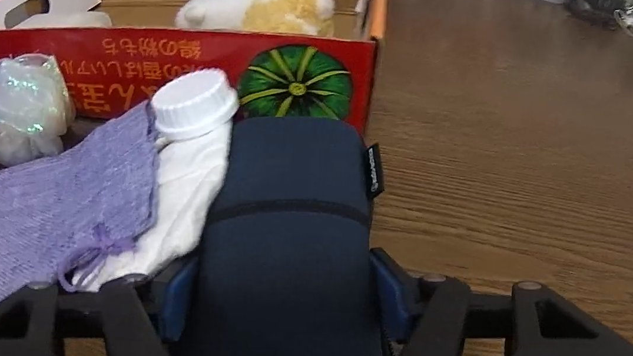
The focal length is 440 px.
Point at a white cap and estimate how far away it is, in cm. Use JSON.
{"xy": [194, 102], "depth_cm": 15.9}
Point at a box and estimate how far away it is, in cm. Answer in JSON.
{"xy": [115, 67], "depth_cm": 23.0}
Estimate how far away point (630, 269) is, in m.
0.170
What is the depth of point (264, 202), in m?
0.127
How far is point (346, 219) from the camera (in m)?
0.124
